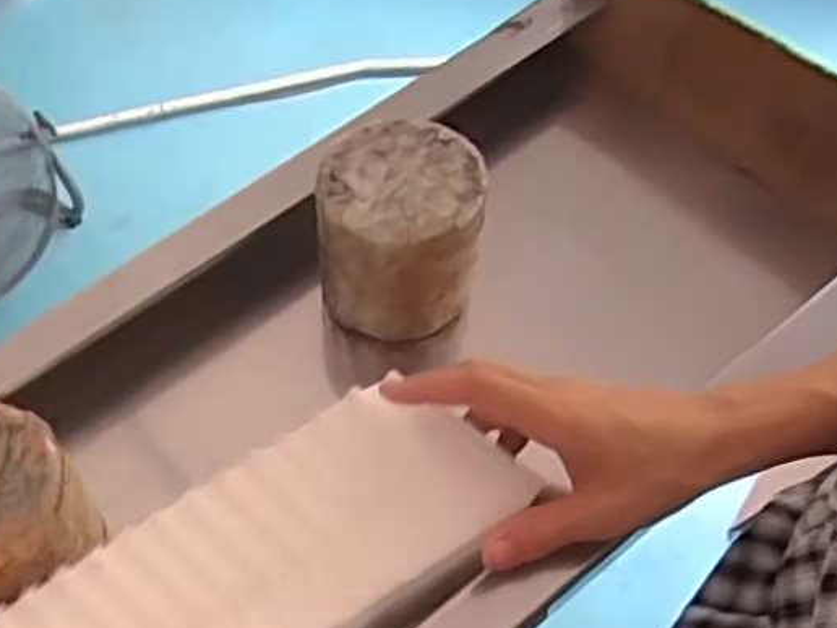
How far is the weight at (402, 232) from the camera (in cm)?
56.9
